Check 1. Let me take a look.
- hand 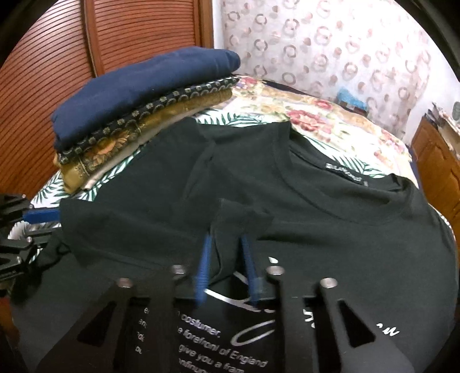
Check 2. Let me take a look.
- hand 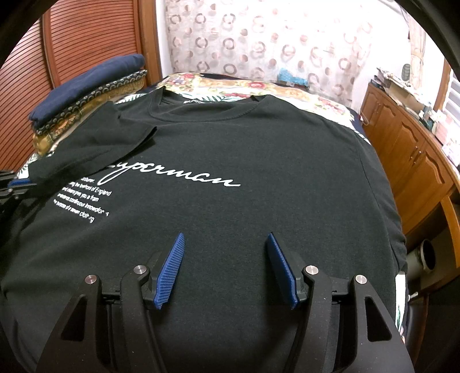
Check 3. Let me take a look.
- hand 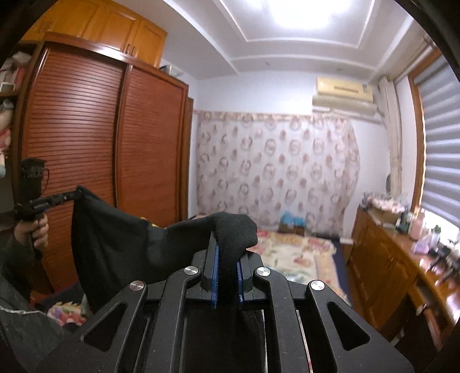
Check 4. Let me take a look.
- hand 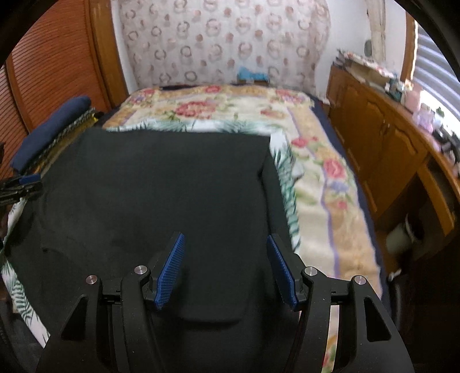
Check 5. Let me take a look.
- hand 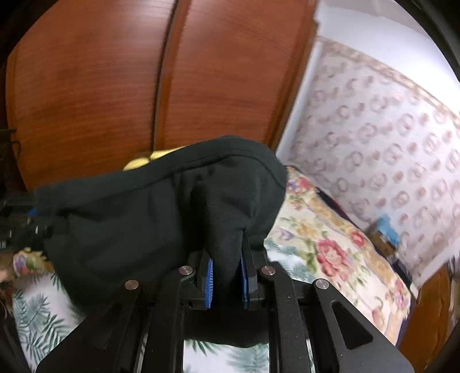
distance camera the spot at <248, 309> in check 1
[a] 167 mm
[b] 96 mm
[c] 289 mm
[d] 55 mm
[b]
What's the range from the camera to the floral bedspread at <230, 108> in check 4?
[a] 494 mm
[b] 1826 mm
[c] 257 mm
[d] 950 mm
[d]
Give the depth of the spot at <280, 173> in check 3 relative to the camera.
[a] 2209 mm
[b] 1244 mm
[a]
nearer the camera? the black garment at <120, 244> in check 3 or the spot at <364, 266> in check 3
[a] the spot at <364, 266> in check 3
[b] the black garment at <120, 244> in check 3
[b]
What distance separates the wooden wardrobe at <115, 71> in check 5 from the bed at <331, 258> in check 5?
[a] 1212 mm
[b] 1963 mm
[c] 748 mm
[a]
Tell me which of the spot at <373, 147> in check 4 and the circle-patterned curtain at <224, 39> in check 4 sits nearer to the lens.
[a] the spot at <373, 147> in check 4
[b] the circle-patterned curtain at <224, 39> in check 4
[a]
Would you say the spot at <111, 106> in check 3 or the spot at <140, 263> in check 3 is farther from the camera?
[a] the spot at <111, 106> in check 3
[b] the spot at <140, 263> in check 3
[a]
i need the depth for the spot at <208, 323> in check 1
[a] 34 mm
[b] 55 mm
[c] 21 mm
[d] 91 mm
[d]
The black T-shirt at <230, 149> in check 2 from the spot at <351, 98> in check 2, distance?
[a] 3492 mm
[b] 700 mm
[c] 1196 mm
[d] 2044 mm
[d]
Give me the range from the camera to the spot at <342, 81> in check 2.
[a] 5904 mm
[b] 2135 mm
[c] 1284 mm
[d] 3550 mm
[c]
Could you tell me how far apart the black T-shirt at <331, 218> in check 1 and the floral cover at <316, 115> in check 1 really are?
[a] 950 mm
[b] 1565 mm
[a]
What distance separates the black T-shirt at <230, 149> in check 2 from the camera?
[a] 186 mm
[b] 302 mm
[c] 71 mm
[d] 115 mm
[a]
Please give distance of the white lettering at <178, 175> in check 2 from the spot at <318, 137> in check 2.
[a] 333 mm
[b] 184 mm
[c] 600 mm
[b]
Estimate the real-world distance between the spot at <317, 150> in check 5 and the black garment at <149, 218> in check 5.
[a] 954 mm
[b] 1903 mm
[b]
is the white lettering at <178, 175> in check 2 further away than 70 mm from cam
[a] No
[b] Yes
[b]
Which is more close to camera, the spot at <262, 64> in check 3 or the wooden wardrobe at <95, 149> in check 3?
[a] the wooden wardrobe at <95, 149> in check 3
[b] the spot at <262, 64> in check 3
[a]
